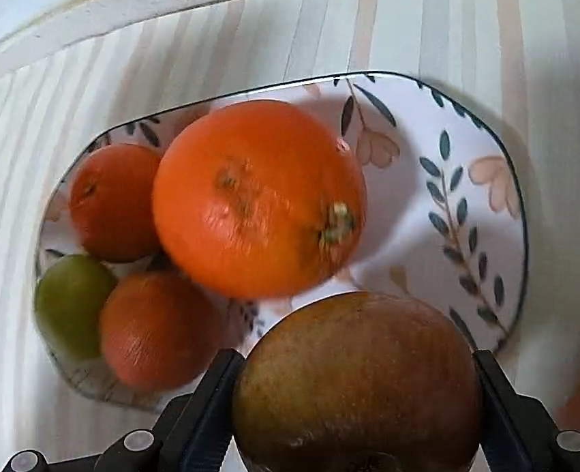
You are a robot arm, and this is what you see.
I need to know which is nearer the camera, the apple at 356,412 or the point at 377,13. Write "none" for anything that's not in the picture. the apple at 356,412
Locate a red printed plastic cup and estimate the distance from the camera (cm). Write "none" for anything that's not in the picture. none
